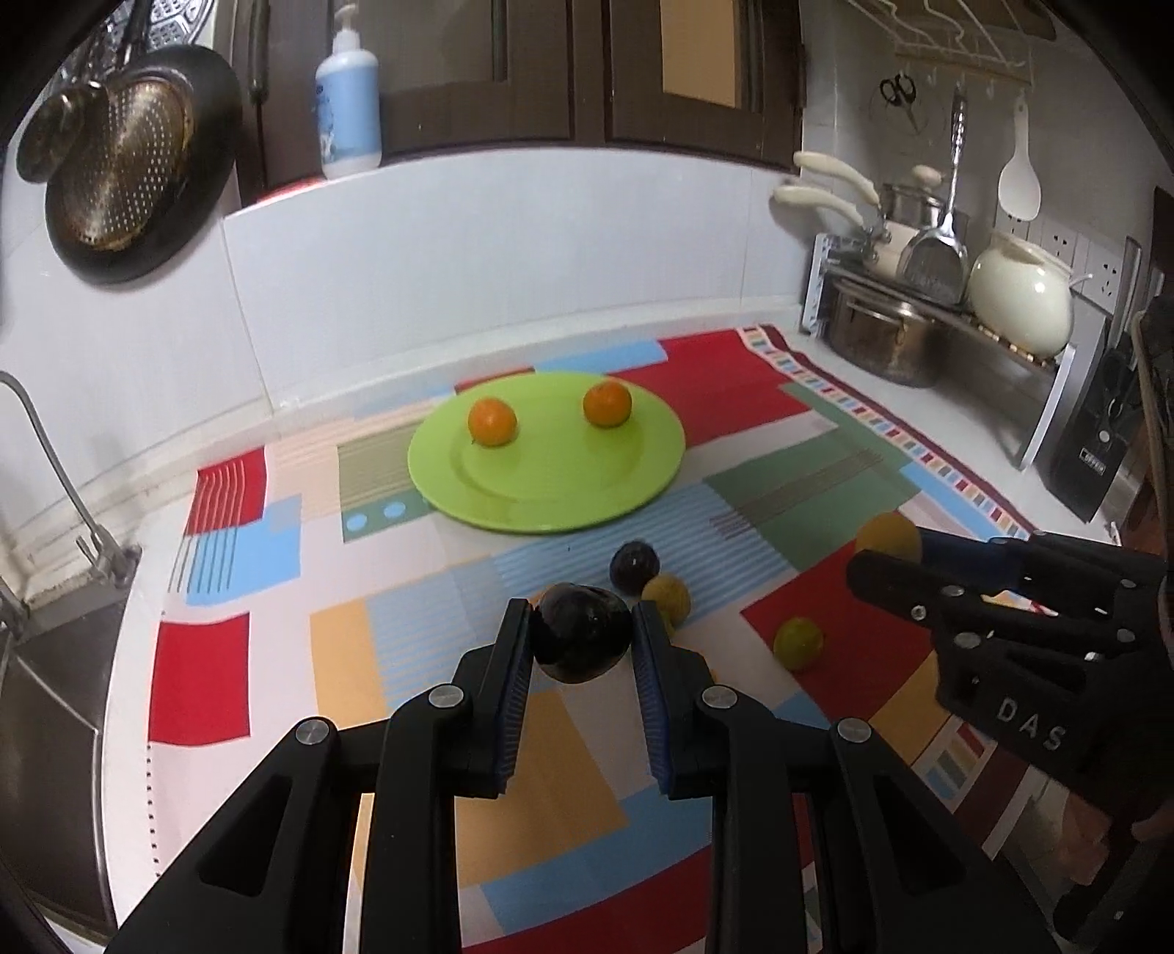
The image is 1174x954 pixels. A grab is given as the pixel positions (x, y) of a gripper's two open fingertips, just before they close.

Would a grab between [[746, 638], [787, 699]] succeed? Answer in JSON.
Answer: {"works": false, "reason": "slips"}

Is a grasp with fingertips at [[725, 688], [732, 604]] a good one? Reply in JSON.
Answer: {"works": false, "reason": "misses"}

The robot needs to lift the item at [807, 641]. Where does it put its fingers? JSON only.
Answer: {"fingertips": [[757, 630], [827, 676]]}

